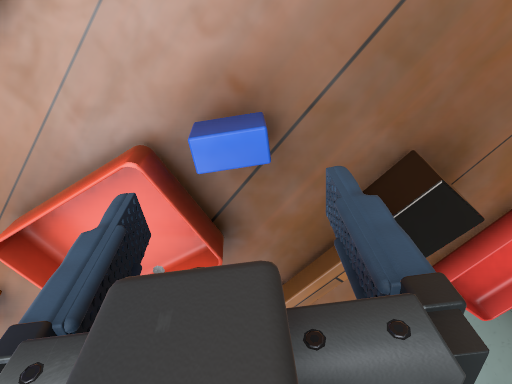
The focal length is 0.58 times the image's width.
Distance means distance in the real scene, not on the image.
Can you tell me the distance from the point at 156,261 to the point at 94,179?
107mm

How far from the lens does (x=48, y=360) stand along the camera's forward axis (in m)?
0.067

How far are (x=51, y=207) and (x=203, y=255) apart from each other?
0.119 meters

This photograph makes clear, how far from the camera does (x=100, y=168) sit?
219 millimetres

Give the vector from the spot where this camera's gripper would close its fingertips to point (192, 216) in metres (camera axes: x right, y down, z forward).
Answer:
(-0.036, 0.013, 0.069)

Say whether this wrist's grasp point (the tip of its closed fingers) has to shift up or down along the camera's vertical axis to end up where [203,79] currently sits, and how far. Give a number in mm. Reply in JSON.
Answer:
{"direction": "up", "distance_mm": 80}

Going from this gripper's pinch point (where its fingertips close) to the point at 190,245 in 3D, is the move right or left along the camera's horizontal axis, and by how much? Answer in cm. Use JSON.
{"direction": "left", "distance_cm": 4.7}

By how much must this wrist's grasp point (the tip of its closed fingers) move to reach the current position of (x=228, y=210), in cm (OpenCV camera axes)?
(-1.2, 1.0, 9.8)

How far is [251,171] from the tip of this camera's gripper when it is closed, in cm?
8.3

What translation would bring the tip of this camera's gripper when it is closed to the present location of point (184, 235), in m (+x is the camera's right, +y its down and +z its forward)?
(-0.051, 0.032, 0.105)

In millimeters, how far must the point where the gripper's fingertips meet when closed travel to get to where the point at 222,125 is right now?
65

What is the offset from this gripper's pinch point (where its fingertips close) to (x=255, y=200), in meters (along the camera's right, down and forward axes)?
(0.011, 0.002, 0.094)

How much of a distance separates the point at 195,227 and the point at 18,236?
0.149m

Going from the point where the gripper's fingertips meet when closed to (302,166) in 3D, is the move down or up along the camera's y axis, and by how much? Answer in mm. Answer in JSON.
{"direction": "up", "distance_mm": 26}

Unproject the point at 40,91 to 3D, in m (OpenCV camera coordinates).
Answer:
(-0.141, -0.066, 0.199)

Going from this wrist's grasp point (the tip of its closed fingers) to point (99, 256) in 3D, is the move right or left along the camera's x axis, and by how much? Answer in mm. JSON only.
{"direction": "left", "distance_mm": 46}

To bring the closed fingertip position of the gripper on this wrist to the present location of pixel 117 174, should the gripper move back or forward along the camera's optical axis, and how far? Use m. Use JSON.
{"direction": "forward", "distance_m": 0.072}

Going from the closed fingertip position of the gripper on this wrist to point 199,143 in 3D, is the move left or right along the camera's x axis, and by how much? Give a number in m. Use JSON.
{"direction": "left", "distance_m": 0.024}

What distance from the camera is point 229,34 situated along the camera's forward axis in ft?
0.616

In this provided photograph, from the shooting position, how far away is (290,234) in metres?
0.273
